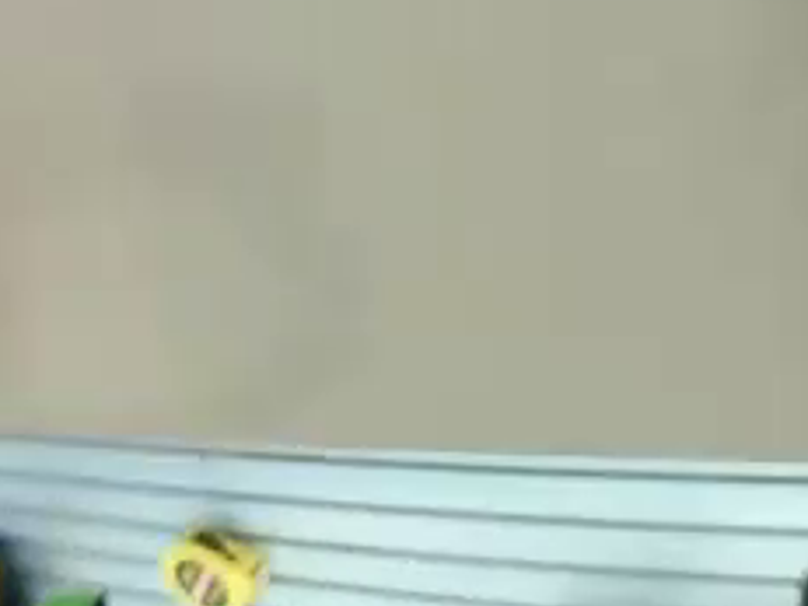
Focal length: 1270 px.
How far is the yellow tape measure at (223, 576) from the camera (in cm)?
75.7
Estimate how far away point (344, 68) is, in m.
0.387
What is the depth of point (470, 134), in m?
0.380
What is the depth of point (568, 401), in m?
0.411
